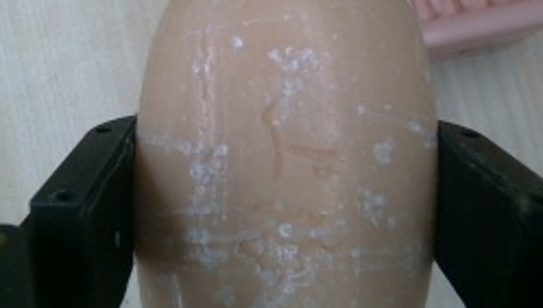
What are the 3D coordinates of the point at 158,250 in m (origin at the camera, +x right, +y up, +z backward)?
(-0.019, -0.016, -0.079)

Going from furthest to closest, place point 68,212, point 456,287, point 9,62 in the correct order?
point 9,62, point 456,287, point 68,212

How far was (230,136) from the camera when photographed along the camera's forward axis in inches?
2.85

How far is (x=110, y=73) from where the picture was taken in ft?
0.53

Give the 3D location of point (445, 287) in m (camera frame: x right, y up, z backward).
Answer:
(0.058, -0.044, -0.168)

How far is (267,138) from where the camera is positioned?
2.84 inches

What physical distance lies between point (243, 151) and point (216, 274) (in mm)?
19

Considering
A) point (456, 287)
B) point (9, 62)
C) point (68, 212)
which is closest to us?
point (68, 212)

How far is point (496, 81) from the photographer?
166 mm

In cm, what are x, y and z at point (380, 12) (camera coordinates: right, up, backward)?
(1.8, 2.3, -7.8)

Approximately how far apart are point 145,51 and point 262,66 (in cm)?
10.2

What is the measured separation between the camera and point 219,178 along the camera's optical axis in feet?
0.24

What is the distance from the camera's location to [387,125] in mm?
76

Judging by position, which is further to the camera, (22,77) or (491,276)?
(22,77)

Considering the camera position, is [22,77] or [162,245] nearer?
[162,245]

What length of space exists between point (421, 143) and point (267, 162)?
0.03 m

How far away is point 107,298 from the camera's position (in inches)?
2.88

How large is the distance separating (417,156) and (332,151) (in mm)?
17

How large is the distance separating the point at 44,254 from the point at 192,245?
0.071 feet

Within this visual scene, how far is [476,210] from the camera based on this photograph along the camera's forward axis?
0.256 ft

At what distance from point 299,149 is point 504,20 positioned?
92mm

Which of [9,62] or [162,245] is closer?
[162,245]

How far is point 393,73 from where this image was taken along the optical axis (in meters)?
0.08
